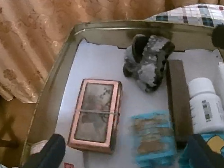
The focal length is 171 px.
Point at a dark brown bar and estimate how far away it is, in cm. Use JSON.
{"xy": [178, 94], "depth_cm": 15.4}
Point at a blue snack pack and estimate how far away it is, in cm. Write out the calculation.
Location: (153, 139)
Edge pixels: (133, 143), (174, 137)
Apparent span = sqrt((174 - 133)^2 + (143 - 137)^2) = 41 px
Actual span ≈ 3.1 cm
Depth = focal length * actual span / apparent span = 171 * 3.1 / 41 = 12.9 cm
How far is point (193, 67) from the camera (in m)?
0.200
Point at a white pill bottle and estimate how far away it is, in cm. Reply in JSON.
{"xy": [206, 106], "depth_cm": 13.5}
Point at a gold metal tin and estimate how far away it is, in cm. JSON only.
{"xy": [53, 78], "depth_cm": 15.9}
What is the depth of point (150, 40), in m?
0.187
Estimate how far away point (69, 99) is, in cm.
17.8
